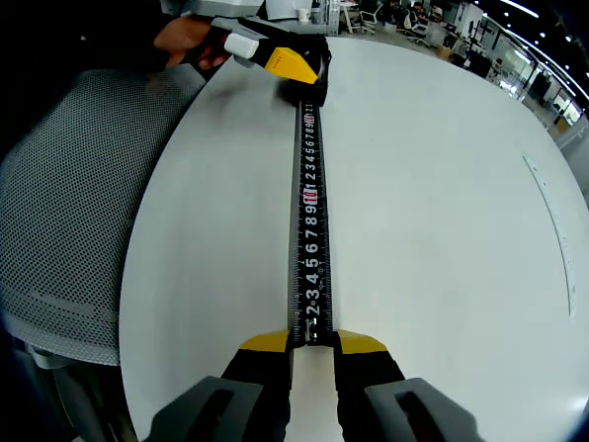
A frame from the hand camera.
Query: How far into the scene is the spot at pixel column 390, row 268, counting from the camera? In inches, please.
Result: 5.5
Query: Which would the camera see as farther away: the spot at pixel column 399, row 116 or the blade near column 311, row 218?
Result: spot at pixel column 399, row 116
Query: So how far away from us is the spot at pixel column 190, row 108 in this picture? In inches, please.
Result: 10.1
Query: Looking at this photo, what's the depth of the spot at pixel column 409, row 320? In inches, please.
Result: 4.8
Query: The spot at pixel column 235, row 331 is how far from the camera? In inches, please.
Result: 5.0
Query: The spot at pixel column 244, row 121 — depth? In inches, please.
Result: 8.8
